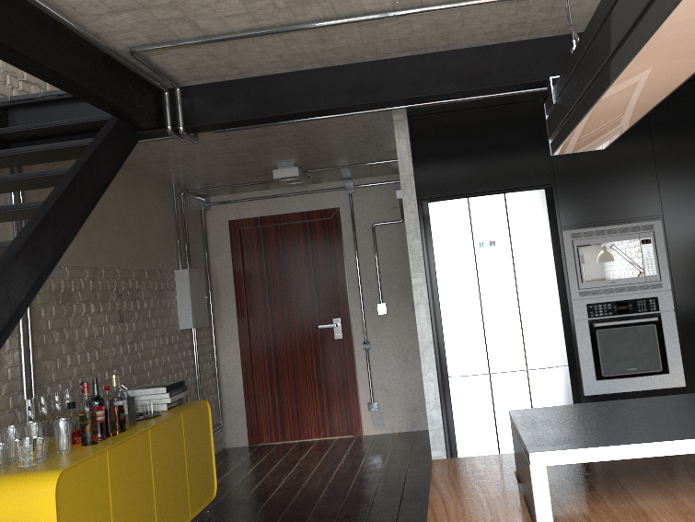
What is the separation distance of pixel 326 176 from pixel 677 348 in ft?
12.4

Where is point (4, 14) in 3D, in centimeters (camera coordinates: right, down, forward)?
(-110, -79, 256)

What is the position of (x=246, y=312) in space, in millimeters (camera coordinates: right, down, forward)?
(-1002, 505, 8142)

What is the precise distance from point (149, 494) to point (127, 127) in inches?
76.6

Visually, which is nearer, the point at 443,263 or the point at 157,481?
the point at 157,481

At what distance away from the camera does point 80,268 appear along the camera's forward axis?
209 inches

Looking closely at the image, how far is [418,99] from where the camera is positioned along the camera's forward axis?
387 centimetres

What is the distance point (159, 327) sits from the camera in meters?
6.66

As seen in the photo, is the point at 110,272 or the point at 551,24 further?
the point at 110,272

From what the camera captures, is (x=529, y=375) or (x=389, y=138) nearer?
(x=529, y=375)

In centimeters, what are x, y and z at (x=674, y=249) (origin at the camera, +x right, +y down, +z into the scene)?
(194, -7, 482)

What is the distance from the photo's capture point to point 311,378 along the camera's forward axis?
8.09 metres

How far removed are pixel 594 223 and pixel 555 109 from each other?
3409mm

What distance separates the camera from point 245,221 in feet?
26.8

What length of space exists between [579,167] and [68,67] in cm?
311

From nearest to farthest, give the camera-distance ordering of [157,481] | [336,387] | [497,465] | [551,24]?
[497,465]
[551,24]
[157,481]
[336,387]

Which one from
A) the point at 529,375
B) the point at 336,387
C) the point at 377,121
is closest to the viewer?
the point at 529,375

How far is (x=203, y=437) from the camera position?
5.41 metres

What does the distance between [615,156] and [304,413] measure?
436 cm

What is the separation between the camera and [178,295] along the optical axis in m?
7.13

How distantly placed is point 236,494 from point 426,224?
2447 millimetres

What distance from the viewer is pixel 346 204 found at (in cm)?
806

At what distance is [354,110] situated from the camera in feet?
13.0
